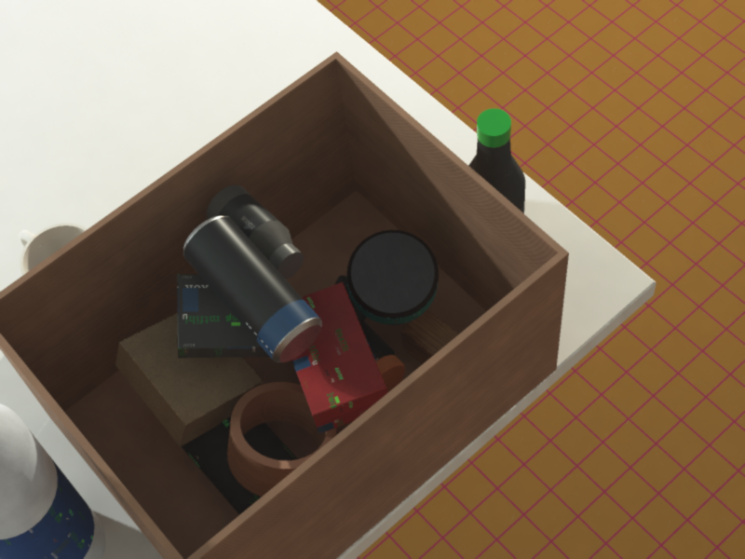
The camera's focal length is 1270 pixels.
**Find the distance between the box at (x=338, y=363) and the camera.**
1.104 metres

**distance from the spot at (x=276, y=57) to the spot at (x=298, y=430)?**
0.468 metres

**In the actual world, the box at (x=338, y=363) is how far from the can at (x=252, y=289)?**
0.102 metres

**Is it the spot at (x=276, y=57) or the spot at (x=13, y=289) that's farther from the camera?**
the spot at (x=276, y=57)

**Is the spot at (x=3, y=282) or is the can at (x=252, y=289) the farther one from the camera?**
the spot at (x=3, y=282)

